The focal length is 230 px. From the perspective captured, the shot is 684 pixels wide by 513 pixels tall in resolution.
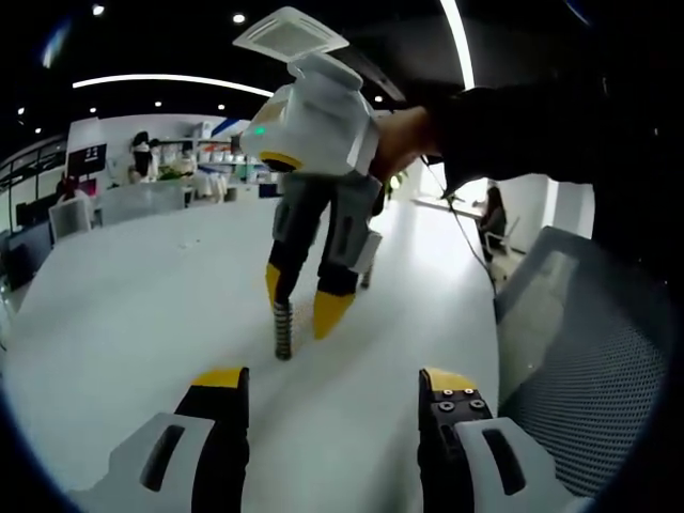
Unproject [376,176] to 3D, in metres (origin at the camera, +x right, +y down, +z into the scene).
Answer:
(0.027, -0.066, 0.160)

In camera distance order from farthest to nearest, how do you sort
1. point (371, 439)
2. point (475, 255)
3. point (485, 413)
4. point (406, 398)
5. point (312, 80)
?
point (475, 255) → point (406, 398) → point (371, 439) → point (312, 80) → point (485, 413)

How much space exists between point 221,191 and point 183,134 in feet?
8.356

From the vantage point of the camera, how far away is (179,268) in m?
0.318

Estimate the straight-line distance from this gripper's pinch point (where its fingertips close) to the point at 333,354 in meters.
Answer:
0.087

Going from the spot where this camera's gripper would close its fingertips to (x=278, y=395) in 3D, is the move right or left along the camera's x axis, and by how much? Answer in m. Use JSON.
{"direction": "left", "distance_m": 0.050}

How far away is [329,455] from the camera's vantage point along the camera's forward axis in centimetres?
10.5

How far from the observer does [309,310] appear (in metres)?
0.264

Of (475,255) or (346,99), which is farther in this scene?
(475,255)

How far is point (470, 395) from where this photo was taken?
0.073 m

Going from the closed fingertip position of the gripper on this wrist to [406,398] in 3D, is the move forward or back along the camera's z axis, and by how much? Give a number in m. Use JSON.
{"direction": "forward", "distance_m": 0.039}

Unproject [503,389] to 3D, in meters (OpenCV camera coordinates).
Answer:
(0.181, 0.138, 0.174)

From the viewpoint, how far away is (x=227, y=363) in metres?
0.165

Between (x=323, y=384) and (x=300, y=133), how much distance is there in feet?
0.574

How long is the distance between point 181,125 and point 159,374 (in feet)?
17.176

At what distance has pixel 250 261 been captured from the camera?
0.384 metres

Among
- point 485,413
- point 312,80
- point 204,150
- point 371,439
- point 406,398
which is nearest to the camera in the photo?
point 485,413

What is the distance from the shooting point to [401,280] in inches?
14.63

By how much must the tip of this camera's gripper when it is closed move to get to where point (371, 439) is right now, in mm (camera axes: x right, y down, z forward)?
(17, 59, 3)

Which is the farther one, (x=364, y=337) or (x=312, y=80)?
(x=364, y=337)

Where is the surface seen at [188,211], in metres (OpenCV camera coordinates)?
(-0.696, -0.248, 0.854)

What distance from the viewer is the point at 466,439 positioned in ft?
0.155

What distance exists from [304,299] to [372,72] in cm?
411.2

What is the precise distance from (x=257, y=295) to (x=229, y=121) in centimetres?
533.5

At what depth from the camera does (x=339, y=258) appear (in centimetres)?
16.3

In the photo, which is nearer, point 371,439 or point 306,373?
point 371,439

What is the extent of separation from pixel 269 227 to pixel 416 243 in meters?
0.433
